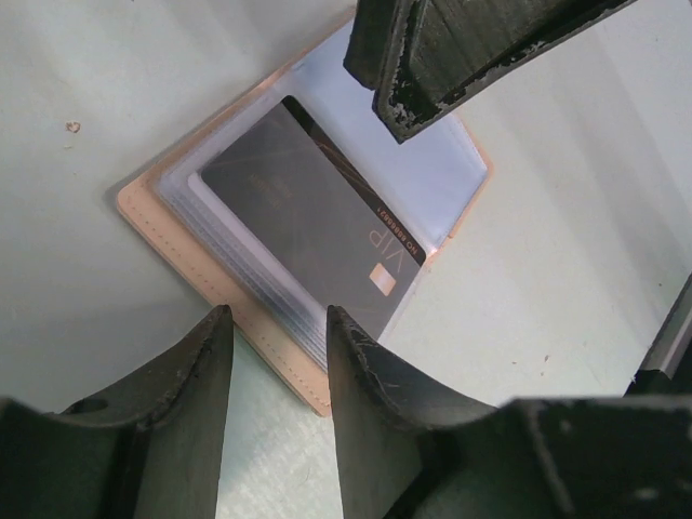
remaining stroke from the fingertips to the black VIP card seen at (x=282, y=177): 4.8 centimeters
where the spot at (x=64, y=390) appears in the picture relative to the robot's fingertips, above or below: below
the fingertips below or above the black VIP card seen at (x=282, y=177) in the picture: below
